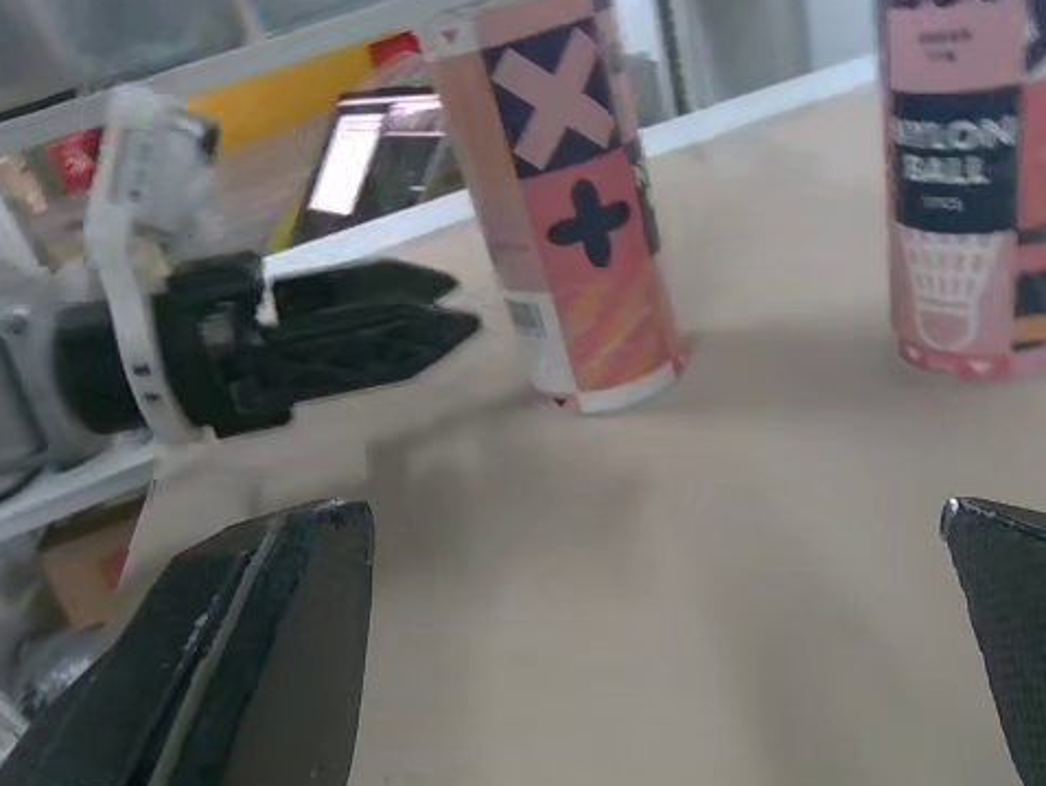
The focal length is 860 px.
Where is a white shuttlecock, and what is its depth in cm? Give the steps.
Pixel: (950, 263)
Endpoints: (945, 351), (953, 235)
Size in pixels = sqrt((953 - 945)**2 + (351 - 235)**2) = 116 px
Real size ~ 3.8 cm
Distance from the camera = focal length * real size / size in pixels = 860 * 3.8 / 116 = 28.2 cm
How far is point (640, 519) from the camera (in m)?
0.262
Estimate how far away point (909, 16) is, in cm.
23.7
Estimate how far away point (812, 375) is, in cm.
30.5
